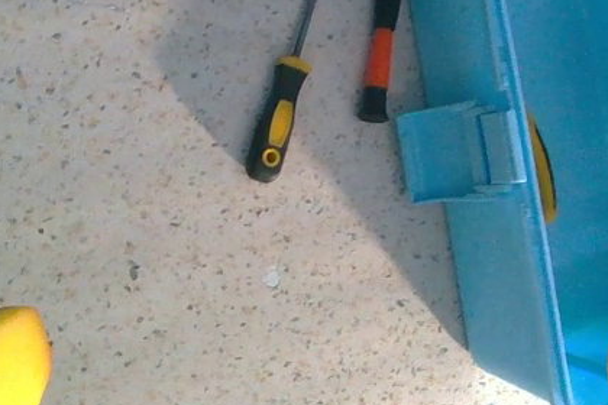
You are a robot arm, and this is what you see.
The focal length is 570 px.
In the wrist camera image, the vertical offset of the translucent light-blue plastic case at <442, 6> from the gripper's pointing line is 0.2 centimeters up.
The translucent light-blue plastic case at <442, 6> lies ahead of the gripper tips, along the gripper axis, by 21.4 centimeters.
The side offset from the fingertips to the translucent light-blue plastic case at <442, 6> works out to 5.7 centimeters to the right.
From the hand's current position, the slim yellow-and-black screwdriver at <272, 119> is to the left.
In the photo, the red-and-black screwdriver at <378, 35> is found to the right of the gripper.
